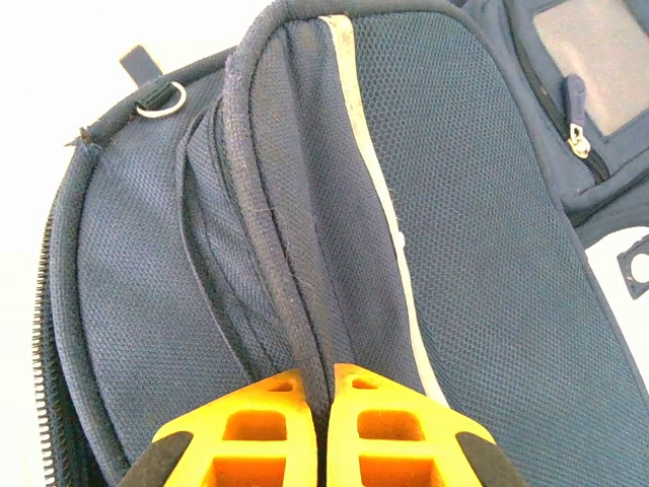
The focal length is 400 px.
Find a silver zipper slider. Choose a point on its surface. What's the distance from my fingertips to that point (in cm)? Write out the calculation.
Where the fingertips would meet: pixel (325, 385), depth: about 9.4 cm
Silver zipper slider: pixel (575, 86), depth: about 31.1 cm
Forward = object depth - fingertip depth = 31.1 - 9.4 = 21.7 cm
Right of the fingertips: about 19.8 cm
Down from the fingertips: about -15.5 cm
Distance = sqrt(forward^2 + right^2 + down^2) = sqrt(21.7^2 + 19.8^2 + (-15.5)^2) = 33.2 cm
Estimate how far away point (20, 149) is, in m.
0.33
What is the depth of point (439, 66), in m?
0.12
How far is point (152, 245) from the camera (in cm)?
10.8
